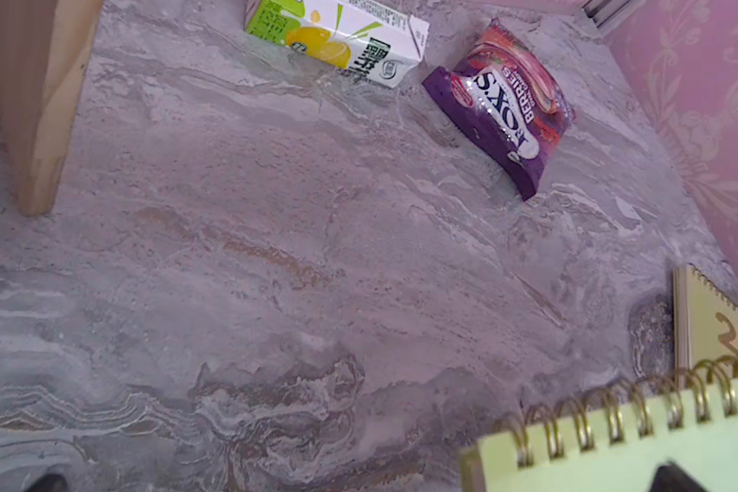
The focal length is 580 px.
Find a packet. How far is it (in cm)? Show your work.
Pixel: (499, 95)
Edge pixels: (463, 56), (550, 151)
Span in pixels = sqrt((550 - 463)^2 + (151 - 56)^2) = 129 px
Real span: about 11.2 cm
Distance from the camera = focal length * real span / span in pixels = 580 * 11.2 / 129 = 50.4 cm
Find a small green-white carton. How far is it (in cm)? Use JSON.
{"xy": [309, 12], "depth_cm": 42.3}
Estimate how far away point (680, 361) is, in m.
0.510
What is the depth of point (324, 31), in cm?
43.0
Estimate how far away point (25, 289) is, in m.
0.287
